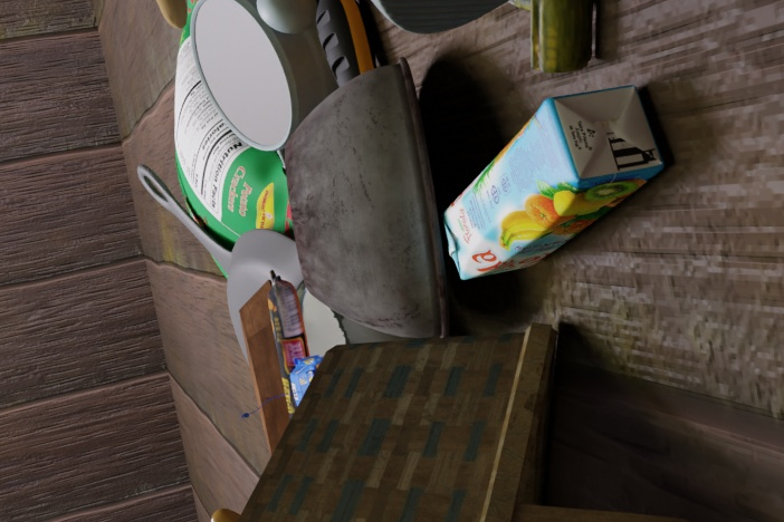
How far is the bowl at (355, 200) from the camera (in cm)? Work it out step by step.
Edges: (362, 73), (410, 339)
Actual size ≈ 13.8 cm
Apparent size = √((410 - 362)² + (339 - 73)²) = 270 px
Focal length ≈ 1020 px
Depth = focal length × actual size / apparent size = 1020 × 13.8 / 270 = 52.1 cm
